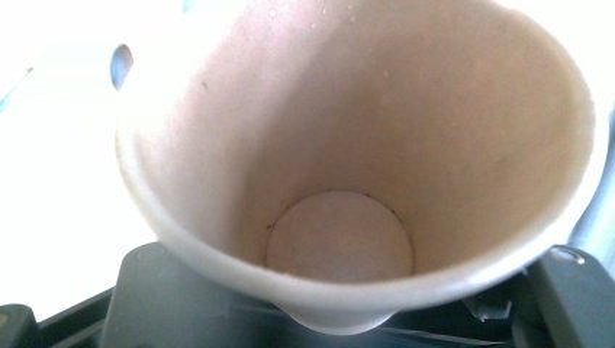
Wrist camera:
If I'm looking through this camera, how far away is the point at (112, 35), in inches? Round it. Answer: 11in
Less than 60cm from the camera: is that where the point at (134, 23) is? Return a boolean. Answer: true
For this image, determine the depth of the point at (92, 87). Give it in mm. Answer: 264mm
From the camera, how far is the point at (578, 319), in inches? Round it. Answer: 2in
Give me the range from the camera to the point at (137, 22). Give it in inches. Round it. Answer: 12in
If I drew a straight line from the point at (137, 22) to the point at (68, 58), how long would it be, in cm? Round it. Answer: 8cm
